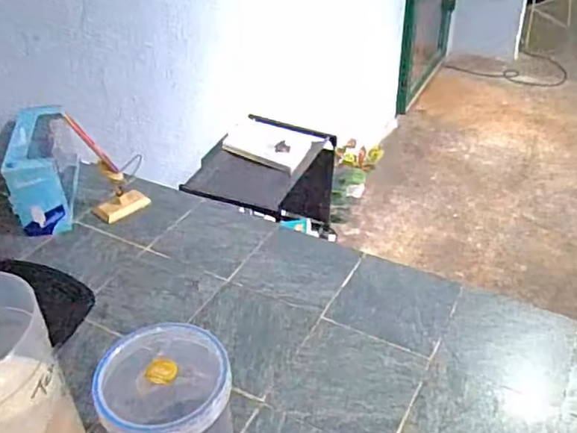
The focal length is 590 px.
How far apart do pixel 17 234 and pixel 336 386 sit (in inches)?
23.98

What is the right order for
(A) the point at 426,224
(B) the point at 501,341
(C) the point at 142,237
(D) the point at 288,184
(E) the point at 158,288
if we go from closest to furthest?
(B) the point at 501,341 < (E) the point at 158,288 < (C) the point at 142,237 < (D) the point at 288,184 < (A) the point at 426,224

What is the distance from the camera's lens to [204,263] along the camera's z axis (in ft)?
2.90

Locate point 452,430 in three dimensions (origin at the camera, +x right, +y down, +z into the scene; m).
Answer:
(0.179, 0.233, 0.639)

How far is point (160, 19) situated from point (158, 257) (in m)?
0.72

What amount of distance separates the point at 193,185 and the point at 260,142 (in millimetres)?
248

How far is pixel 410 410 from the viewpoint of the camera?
0.66 m

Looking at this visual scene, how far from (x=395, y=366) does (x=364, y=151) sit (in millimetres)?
2134

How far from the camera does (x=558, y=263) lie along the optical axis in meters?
2.35

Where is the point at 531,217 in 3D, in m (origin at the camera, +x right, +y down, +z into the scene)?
(1.101, 0.005, 2.658)

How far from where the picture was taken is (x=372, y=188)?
289.6 centimetres

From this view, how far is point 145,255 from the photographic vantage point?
0.91 metres

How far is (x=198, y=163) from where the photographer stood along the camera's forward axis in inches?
63.96

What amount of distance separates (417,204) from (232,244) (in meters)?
2.01

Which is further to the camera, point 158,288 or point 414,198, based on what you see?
point 414,198

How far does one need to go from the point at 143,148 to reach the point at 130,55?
218mm

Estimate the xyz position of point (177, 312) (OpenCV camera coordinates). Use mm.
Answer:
(-152, 131, 800)

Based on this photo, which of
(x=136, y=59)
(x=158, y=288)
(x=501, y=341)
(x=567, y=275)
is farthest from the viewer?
(x=567, y=275)

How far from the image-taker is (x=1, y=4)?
3.389ft

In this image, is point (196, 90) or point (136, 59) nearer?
point (136, 59)

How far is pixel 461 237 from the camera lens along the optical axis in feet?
8.46

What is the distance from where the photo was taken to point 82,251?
91.9 cm

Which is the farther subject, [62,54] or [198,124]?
[198,124]
